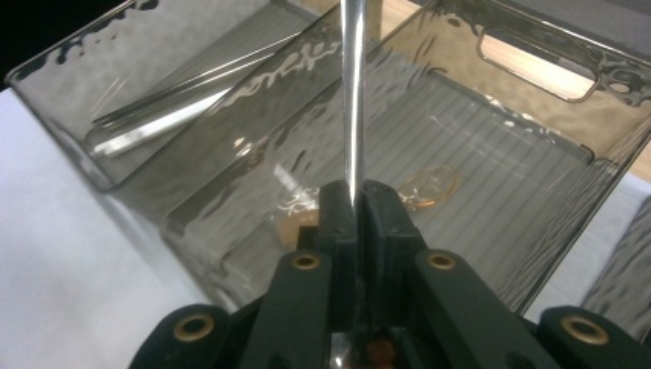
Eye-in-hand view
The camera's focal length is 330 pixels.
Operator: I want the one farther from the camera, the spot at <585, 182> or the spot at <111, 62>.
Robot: The spot at <111, 62>
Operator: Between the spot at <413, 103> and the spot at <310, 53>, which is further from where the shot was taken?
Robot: The spot at <413, 103>
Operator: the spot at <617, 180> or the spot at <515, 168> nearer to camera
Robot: The spot at <617, 180>
